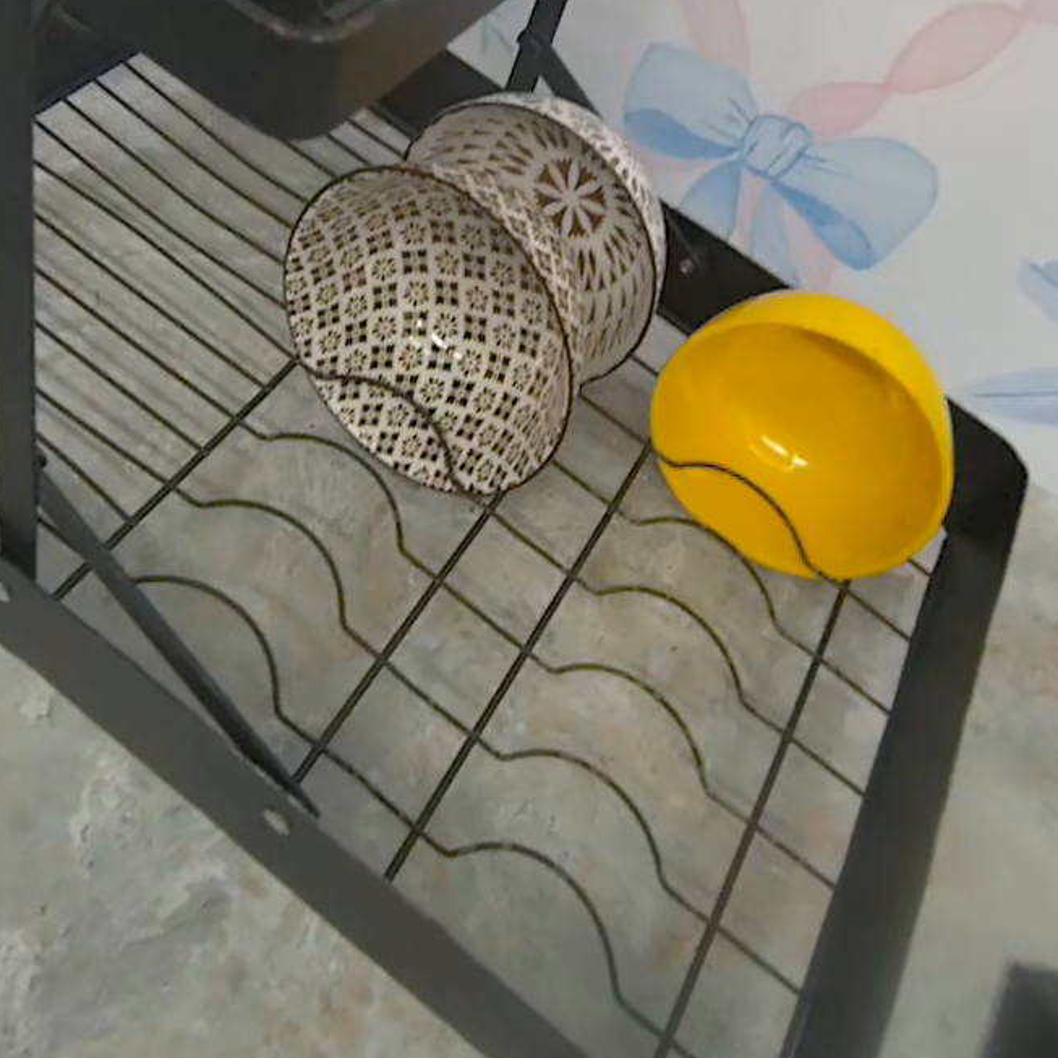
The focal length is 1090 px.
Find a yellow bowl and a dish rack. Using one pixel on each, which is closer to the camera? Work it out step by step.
Yellow bowl: at (799, 430), depth ≈ 42.8 cm
Dish rack: at (187, 742), depth ≈ 28.2 cm
Depths: 28.2 < 42.8
Answer: dish rack
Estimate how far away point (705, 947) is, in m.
0.332
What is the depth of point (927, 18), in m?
0.432
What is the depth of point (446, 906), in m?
0.334
